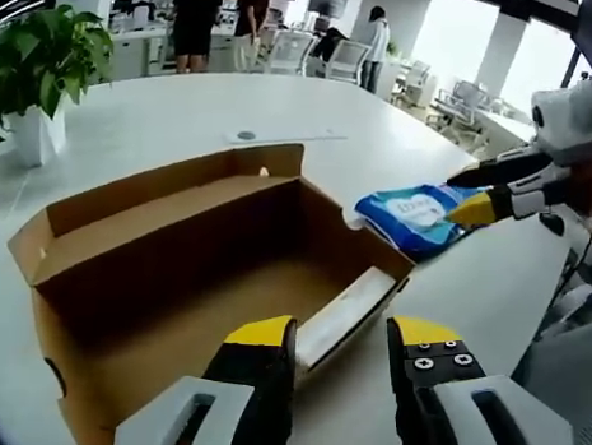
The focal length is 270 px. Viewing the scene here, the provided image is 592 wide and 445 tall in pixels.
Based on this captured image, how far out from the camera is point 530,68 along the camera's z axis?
99.72 inches

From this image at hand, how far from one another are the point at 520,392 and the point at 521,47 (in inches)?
205.16

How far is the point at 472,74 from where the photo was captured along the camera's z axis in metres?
3.426

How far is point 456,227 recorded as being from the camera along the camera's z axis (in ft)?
1.180

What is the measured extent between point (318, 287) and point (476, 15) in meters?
5.552

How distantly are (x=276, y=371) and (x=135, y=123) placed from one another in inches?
24.94

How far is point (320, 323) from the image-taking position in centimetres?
19.1

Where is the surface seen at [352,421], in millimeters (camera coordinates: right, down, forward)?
(39, 174, 184)

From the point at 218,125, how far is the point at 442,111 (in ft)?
12.337

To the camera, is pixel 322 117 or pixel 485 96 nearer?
pixel 322 117

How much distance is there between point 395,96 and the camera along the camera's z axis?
13.492ft

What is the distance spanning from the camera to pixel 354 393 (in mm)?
205

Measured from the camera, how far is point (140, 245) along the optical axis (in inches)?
7.78

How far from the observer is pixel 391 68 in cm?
334.8

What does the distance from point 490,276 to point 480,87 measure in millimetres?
4719

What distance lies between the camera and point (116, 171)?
1.244 feet

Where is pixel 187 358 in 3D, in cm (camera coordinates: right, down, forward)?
(-10.2, 12.2, 20.6)

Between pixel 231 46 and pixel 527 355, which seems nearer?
pixel 527 355

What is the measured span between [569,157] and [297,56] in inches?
106.61

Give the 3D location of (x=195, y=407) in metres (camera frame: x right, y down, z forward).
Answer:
(-0.029, 0.049, 0.056)

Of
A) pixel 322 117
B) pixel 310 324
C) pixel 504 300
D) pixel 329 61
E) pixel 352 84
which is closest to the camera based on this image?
pixel 310 324

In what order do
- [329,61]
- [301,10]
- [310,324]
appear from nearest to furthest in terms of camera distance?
[310,324]
[329,61]
[301,10]

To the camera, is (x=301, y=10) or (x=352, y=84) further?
(x=301, y=10)
